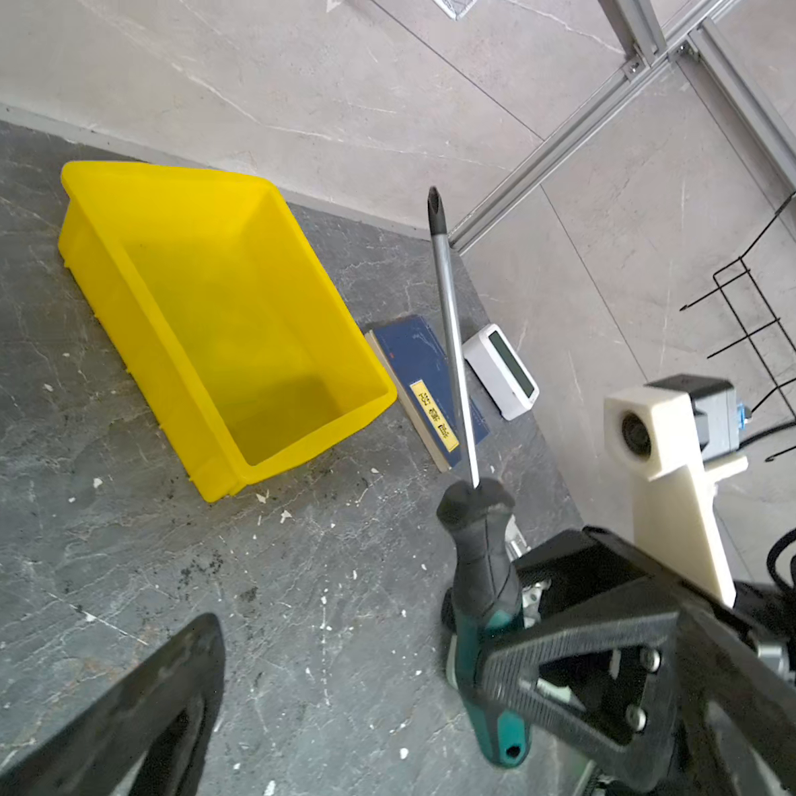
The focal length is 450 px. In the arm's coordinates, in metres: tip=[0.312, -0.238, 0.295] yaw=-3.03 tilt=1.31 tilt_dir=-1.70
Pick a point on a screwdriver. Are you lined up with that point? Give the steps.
Screwdriver: at (475, 511)
Where the gripper would land, going straight down: (95, 765)
Gap right in the picture ≈ 0.037 m
Gap up in the picture ≈ 0.052 m
Picture right, in the arm's axes = (cos(yaw), sin(yaw)) = (cos(-3.03), sin(-3.03)) = (-0.994, -0.111)
Picture up, in the arm's axes = (-sin(yaw), cos(yaw)) = (0.111, -0.994)
Move = gap right · picture right + gap up · picture up = 0.037 · (-0.994, -0.111) + 0.052 · (0.111, -0.994) = (-0.031, -0.056) m
Goal = tip + move = (0.312, -0.238) + (-0.031, -0.056) = (0.281, -0.294) m
Length of the move = √((-0.031)² + (-0.056)²) = 0.064 m
Lined up (within 0.02 m)? 0.064 ≥ 0.02, so no
